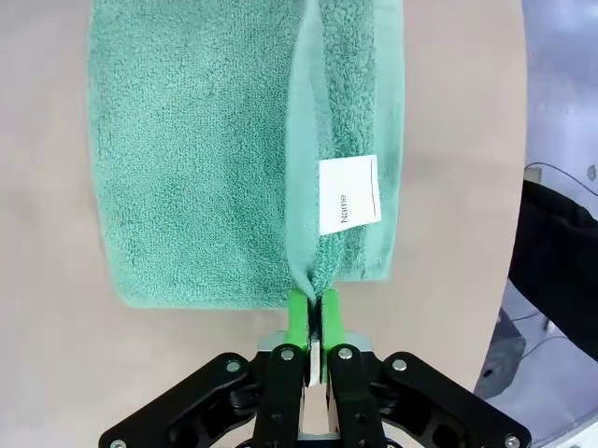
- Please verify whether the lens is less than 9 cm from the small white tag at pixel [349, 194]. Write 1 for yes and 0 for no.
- 0
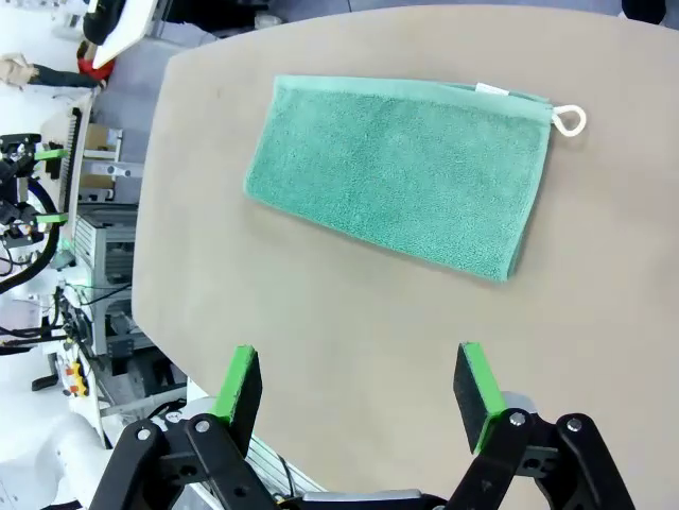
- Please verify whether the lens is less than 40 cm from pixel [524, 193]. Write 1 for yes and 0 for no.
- 1
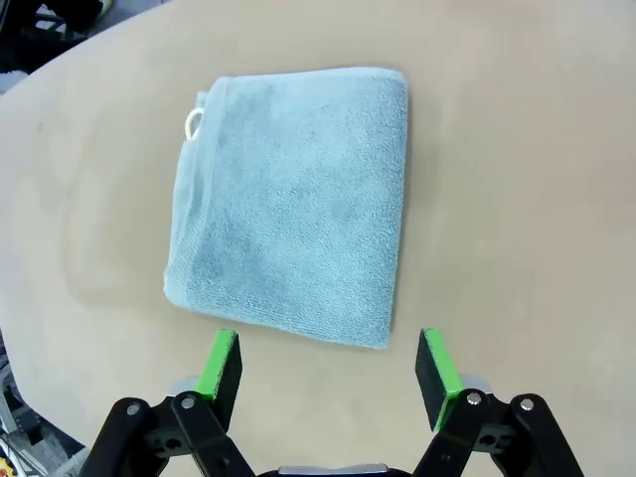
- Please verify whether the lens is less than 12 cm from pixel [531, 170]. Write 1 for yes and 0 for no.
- 0
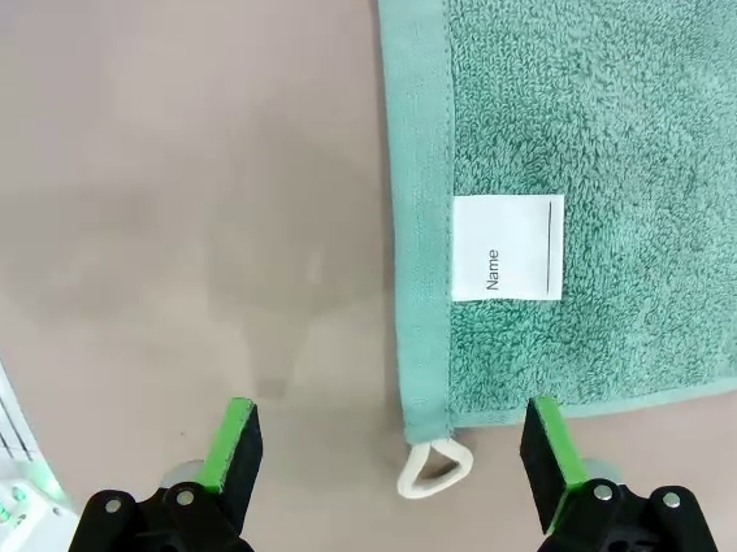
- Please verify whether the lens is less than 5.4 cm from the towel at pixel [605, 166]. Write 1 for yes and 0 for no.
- 0
